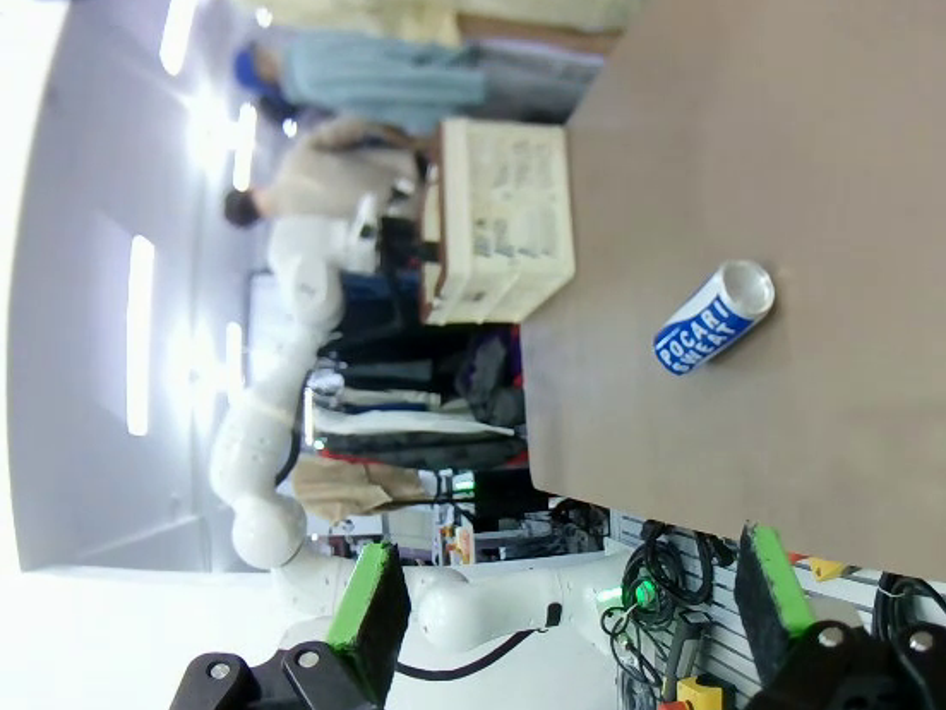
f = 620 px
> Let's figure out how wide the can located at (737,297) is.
From the image, the width of the can located at (737,297) is estimated at 5.1 cm.
